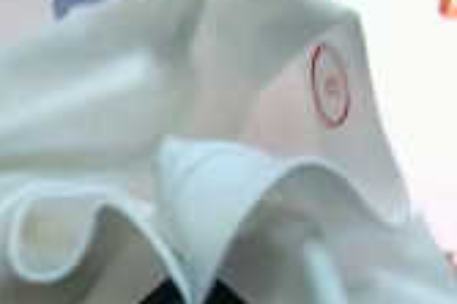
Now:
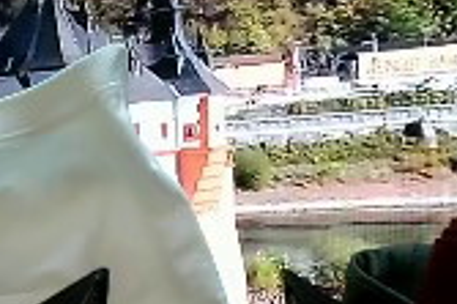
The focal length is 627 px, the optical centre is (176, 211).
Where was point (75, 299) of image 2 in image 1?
on the gripper
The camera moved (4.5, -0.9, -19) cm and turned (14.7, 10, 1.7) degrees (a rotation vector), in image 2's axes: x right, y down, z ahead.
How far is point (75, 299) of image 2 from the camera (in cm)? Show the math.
Match in image 1: it moves with the camera, so can't triangulate
Depth ≈ 14.4 cm
